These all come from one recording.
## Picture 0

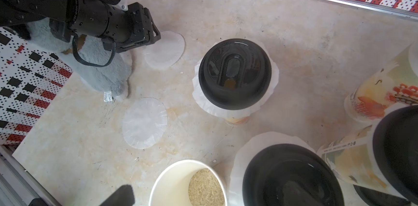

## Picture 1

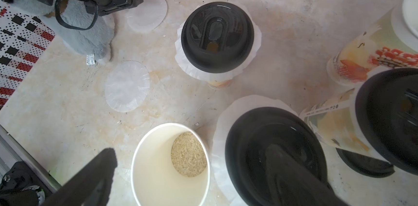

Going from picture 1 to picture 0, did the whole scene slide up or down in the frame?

down

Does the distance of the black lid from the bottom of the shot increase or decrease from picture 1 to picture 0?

decrease

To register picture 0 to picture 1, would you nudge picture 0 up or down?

up

